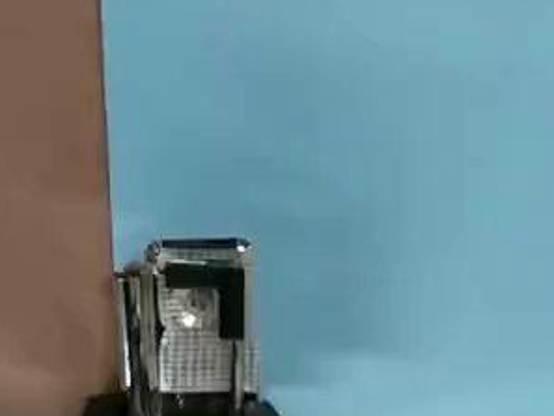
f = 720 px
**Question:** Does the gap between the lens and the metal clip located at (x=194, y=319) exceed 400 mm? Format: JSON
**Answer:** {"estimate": false}

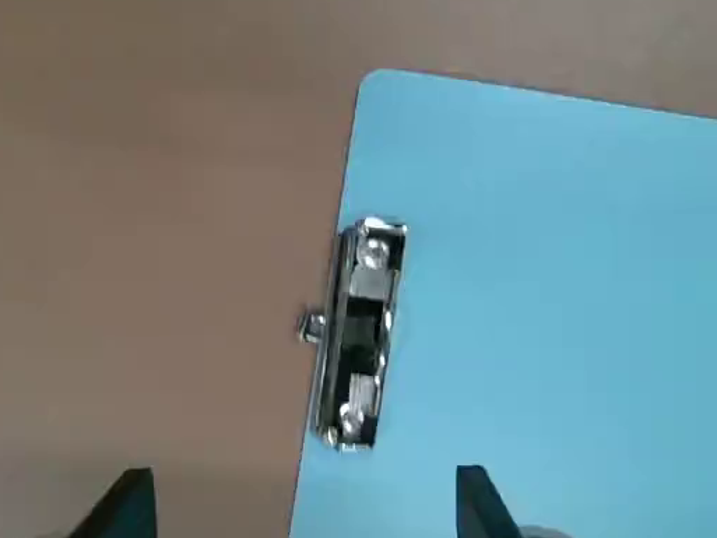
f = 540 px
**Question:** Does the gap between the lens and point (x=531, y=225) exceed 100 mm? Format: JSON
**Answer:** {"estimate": true}

